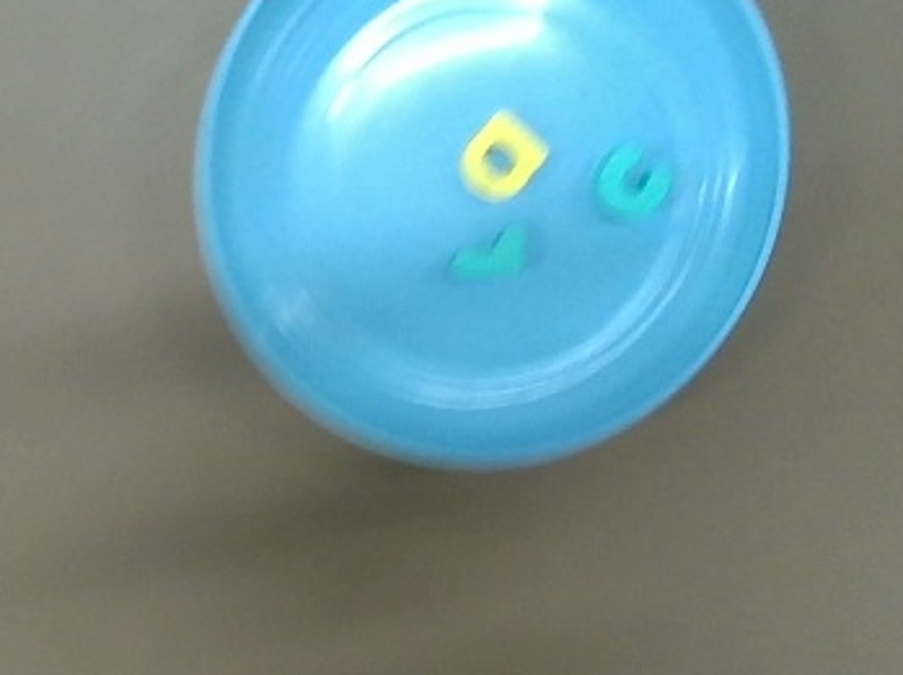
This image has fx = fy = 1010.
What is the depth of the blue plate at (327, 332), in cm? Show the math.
Physical size ≈ 19.6 cm
Edge pixels: (232, 33), (752, 294)
Size in pixels = √((752 - 232)² + (294 - 33)²) = 582 px
Distance = focal length × physical size / size in pixels = 1010 × 19.6 / 582 = 34.0 cm
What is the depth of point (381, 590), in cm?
41.0
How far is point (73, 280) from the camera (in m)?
0.376
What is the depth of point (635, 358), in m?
0.365
